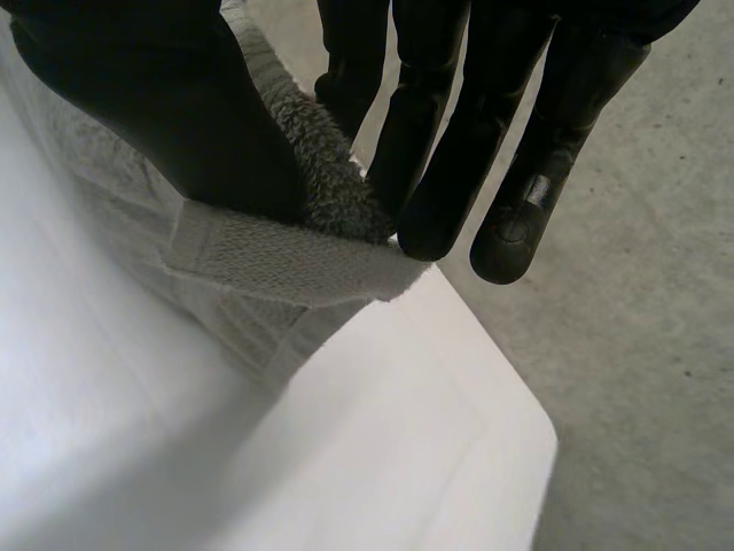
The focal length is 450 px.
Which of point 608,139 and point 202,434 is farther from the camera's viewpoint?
point 608,139

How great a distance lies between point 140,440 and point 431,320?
0.430 meters

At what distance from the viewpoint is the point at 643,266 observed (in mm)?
626

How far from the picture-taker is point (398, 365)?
55.6 cm

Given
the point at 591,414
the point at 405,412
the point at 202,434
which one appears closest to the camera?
the point at 202,434

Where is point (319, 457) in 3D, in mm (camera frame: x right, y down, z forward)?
(-40, 170, 413)

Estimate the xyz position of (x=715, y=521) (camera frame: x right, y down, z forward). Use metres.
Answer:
(0.514, 0.365, 0.655)

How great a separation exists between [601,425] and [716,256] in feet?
0.992

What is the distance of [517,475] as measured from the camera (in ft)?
1.967

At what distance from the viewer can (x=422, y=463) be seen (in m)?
0.490

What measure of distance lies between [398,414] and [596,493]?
463mm

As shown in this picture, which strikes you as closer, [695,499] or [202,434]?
[202,434]

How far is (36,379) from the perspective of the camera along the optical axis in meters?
0.313

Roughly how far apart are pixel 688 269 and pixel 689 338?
0.098 m

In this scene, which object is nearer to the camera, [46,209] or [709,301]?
[46,209]

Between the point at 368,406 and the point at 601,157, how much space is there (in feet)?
1.522

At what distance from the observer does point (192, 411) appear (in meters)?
0.367

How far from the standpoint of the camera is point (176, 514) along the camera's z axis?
31.8 cm

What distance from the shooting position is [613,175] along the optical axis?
2.031 ft

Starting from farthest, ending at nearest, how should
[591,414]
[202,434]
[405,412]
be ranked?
[591,414] → [405,412] → [202,434]

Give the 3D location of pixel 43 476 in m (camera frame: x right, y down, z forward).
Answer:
(-0.206, 0.132, 0.289)

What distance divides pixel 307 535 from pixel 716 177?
622mm

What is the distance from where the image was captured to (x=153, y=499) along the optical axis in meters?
0.316
